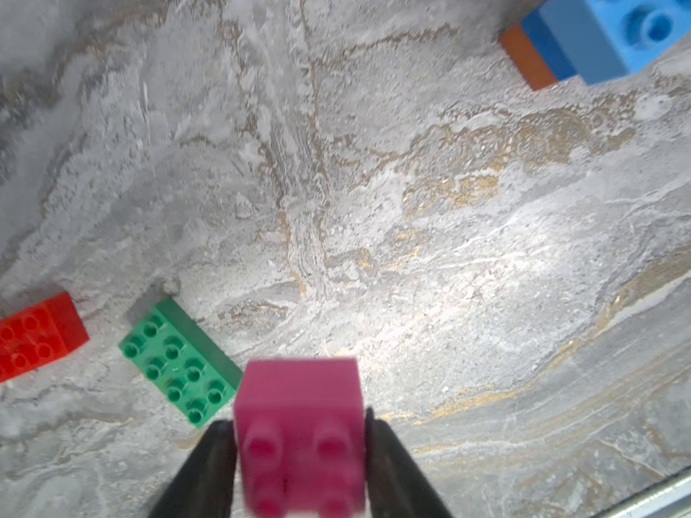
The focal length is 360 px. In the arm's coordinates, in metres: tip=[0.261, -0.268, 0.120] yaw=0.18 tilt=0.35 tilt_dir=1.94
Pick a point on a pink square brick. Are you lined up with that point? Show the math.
Pink square brick: at (300, 418)
Spot straight below the gripper: (301, 442)
Offset right in the image ≈ 0.000 m
Offset up in the image ≈ 0.013 m
Image right, in the arm's axes = (cos(yaw), sin(yaw)) = (cos(0.18), sin(0.18)) = (0.984, 0.179)
Image up, in the arm's axes = (-sin(yaw), cos(yaw)) = (-0.179, 0.984)
Move = offset right * image right + offset up * image up = 0.000 * (0.984, 0.179) + 0.013 * (-0.179, 0.984) = (-0.002, 0.013) m
New position = tip + move = (0.261, -0.268) + (-0.002, 0.013) = (0.259, -0.255) m
Length of the move = sqrt((-0.002)^2 + 0.013^2) = 0.013 m
Lined up (within 0.02 m)? 0.013 < 0.02, so yes
